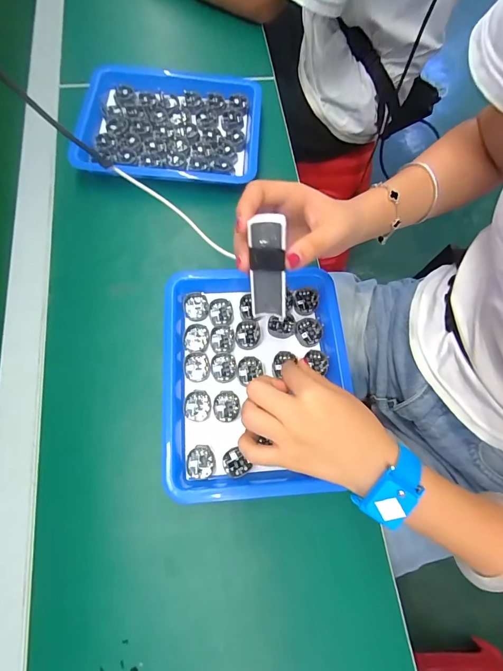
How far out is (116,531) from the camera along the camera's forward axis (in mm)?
317

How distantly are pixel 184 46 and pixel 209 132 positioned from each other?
0.878 feet

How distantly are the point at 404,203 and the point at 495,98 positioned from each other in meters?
0.097

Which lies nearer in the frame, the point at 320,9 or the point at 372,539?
the point at 372,539

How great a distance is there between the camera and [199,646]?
283 mm

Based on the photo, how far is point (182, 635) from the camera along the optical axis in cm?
28.4

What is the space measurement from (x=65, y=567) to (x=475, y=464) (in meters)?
0.418

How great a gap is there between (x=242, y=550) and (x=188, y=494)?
71 millimetres

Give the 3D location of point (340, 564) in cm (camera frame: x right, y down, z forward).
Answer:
(7.5, 19.3, 30.2)

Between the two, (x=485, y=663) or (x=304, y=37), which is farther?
(x=485, y=663)

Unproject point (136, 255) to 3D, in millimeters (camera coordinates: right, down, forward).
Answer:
(-130, -90, 404)

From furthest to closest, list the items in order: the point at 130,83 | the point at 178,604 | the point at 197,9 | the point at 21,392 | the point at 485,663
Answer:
the point at 485,663 > the point at 197,9 > the point at 130,83 > the point at 21,392 > the point at 178,604

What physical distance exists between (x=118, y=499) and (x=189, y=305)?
0.196 m

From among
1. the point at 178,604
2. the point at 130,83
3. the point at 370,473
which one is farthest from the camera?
the point at 130,83

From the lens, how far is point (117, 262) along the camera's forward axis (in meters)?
0.396

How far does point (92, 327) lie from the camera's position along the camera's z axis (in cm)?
36.6

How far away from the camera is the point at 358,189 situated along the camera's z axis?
82.1 centimetres

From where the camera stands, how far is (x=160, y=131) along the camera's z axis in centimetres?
44.3

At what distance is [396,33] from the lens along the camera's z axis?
0.559 m

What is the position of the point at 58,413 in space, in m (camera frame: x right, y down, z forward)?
(-0.191, 0.077, 0.353)

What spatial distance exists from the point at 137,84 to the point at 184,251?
24.8 centimetres

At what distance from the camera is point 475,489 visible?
1.319ft

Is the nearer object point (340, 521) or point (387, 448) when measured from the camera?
point (387, 448)
